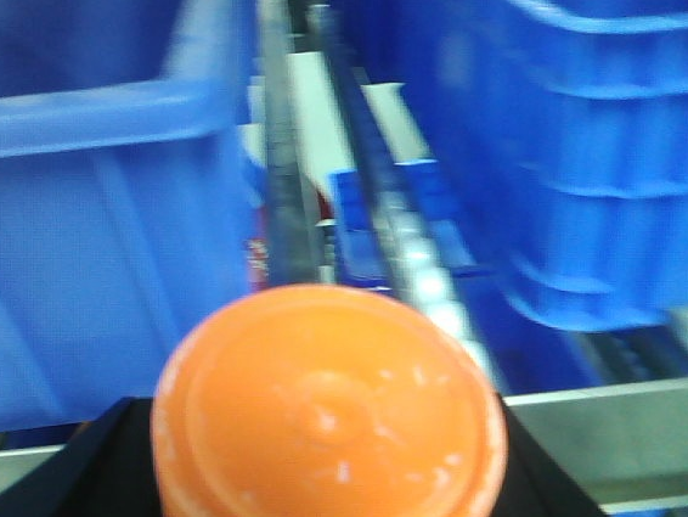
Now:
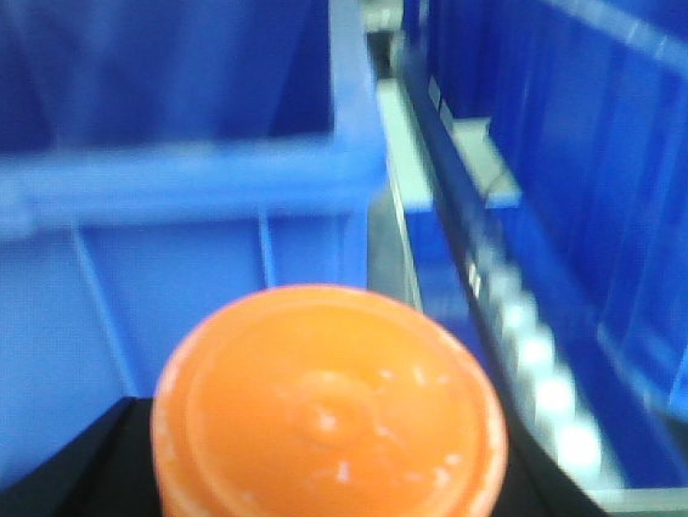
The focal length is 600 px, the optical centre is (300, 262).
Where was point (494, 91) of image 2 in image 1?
[398, 48]
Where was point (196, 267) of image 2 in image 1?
[53, 213]
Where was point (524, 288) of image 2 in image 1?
[419, 232]
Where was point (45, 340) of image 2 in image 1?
out of view
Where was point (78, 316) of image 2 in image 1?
out of view
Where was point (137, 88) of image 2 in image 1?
[43, 59]
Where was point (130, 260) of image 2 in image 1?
out of view
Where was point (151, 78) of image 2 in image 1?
[55, 48]
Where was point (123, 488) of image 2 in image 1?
on the gripper
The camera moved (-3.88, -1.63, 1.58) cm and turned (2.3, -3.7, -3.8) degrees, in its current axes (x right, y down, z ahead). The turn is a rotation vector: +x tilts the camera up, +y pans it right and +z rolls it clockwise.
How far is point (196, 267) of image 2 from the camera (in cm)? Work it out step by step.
Match in image 1: (53, 213)
Lens distortion: small
With the camera's turn undone = (53, 213) rotated by (-2.3, 3.7, 3.8) degrees = (101, 223)
Shift in x = 101 - 196 = -95 px
Pixels from centre = 101 - 300 = -199 px
Depth = (focal length × move right - pixels from centre × move ahead) / shift = (600 × (-3.88) - (-199) × 1.58) / (-95) = (-2328 - (-314.42)) / (-95) = -2013.58 / (-95) = 21.2 cm
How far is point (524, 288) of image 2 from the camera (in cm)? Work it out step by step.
Match in image 1: (419, 232)
Lens distortion: small
With the camera's turn undone = (419, 232) rotated by (-2.3, 3.7, 3.8) degrees = (461, 265)
Shift in x = 461 - 524 = -63 px
Pixels from centre = 461 - 300 = 161 px
Depth = (focal length × move right - pixels from centre × move ahead) / shift = (600 × (-3.88) - 161 × 1.58) / (-63) = (-2328 - 254.38) / (-63) = -2582.38 / (-63) = 41.0 cm
